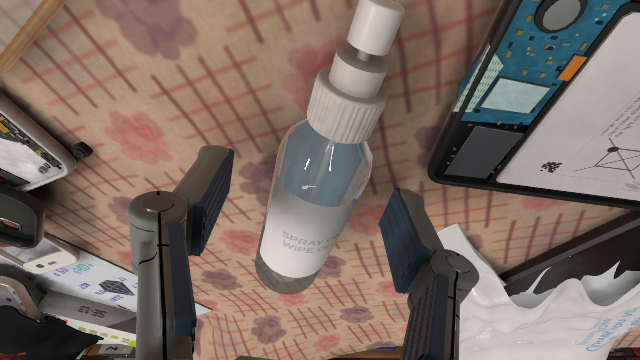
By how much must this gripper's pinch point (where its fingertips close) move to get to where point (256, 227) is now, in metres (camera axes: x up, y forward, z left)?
(-0.022, 0.065, 0.038)

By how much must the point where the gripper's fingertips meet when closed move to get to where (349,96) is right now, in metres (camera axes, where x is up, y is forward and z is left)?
(0.035, -0.035, -0.013)

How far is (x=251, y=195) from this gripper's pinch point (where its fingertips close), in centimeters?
5.6

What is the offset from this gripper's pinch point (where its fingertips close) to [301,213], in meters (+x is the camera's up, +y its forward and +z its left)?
(-0.005, -0.009, 0.004)

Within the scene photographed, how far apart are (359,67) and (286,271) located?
0.106m

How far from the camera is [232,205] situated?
17.7cm

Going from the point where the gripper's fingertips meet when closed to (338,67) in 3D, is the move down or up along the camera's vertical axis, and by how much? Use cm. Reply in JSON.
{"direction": "up", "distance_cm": 4.3}

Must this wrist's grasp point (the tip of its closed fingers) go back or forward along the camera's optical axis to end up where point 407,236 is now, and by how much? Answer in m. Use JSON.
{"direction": "back", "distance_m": 0.018}

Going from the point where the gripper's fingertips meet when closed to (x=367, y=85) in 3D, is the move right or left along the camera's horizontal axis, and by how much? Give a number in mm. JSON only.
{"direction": "right", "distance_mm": 18}

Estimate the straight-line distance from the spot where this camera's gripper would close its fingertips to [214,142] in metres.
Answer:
0.058

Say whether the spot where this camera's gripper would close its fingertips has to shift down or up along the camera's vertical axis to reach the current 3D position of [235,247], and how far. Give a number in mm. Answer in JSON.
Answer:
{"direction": "down", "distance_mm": 40}

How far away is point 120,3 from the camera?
0.103 m

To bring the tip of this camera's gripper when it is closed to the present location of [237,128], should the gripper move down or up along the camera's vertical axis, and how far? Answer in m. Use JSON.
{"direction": "up", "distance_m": 0.033}

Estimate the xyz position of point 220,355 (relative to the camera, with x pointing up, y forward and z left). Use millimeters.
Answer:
(-183, 306, 104)

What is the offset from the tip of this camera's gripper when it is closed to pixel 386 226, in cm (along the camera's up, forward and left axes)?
(-1.2, 0.5, -3.4)

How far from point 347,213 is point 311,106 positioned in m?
0.048

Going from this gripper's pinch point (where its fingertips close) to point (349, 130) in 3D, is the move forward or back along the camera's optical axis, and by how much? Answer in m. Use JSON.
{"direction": "back", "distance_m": 0.030}

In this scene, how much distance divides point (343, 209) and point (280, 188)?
27 mm

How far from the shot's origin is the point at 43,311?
0.903ft

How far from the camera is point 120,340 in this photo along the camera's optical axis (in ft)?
1.055
